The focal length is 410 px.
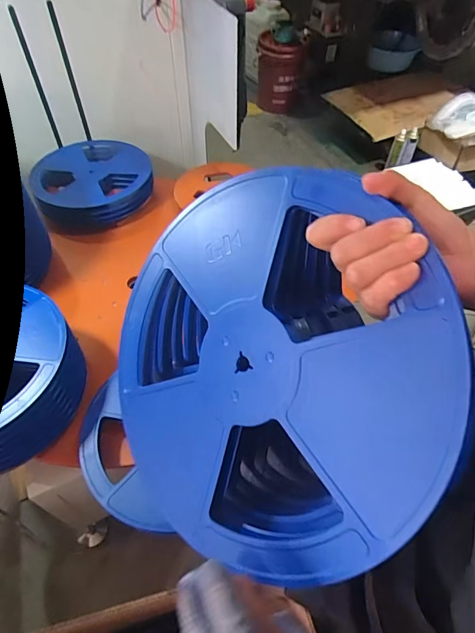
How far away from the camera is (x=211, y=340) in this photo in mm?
358

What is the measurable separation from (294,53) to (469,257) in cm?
227.1

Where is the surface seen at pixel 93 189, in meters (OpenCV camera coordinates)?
(-0.372, -0.328, 1.051)

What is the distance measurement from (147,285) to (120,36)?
927 millimetres

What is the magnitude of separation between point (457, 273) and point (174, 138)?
47.97 inches

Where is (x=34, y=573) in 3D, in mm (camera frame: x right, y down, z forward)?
(-509, 644, 1021)

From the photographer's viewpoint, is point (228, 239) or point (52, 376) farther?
point (52, 376)

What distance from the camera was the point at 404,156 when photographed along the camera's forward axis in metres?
1.964

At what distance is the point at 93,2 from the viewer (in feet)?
3.098

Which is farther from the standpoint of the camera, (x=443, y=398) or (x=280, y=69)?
(x=280, y=69)

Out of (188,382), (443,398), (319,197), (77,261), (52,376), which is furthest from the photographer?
(77,261)

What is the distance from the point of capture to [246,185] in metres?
0.349

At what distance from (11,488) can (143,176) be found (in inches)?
35.31

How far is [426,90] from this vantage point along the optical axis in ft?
7.394

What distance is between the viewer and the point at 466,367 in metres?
0.244

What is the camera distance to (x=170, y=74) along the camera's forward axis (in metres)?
1.127

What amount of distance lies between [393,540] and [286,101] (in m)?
2.415

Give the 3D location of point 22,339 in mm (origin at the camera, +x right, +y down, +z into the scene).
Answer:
(-359, 38, 681)

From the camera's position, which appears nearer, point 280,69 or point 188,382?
point 188,382

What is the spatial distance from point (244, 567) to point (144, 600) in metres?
0.321

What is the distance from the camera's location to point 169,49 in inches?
41.41

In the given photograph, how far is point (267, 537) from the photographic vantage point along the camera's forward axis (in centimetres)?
31.7

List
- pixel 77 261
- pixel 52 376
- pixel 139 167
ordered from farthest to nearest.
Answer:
pixel 139 167, pixel 77 261, pixel 52 376
